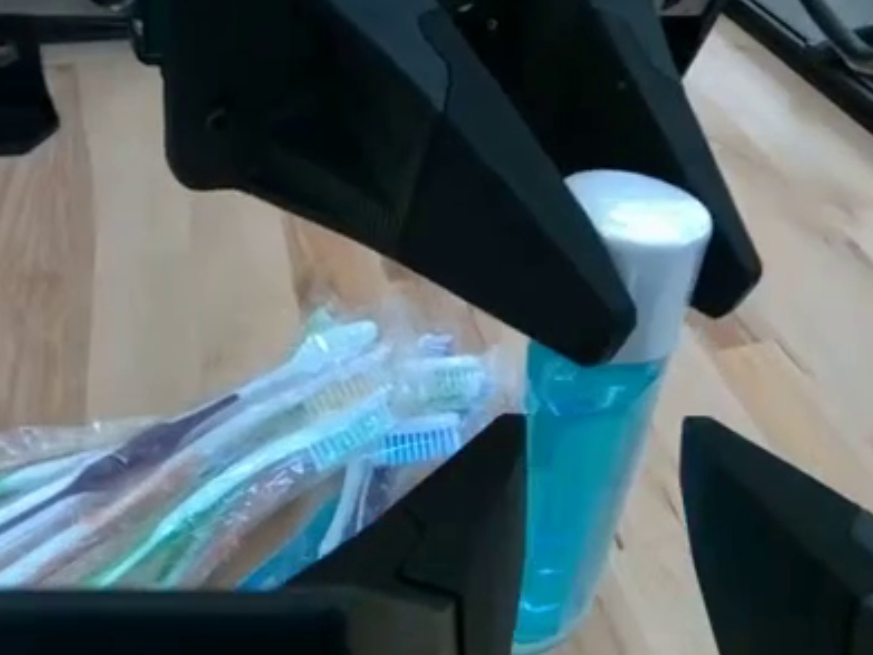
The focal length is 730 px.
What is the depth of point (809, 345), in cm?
35.7
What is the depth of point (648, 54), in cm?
12.1
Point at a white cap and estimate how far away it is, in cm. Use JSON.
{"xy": [653, 220], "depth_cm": 9.7}
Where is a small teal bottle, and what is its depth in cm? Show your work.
Pixel: (588, 403)
Opposite edges: (525, 402), (646, 431)
Span in pixels = sqrt((646 - 525)**2 + (431 - 402)**2) = 124 px
Physical span ~ 2.0 cm
Distance from the camera = focal length * physical span / span in pixels = 730 * 2.0 / 124 = 11.8 cm
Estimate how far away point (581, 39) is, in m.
0.124
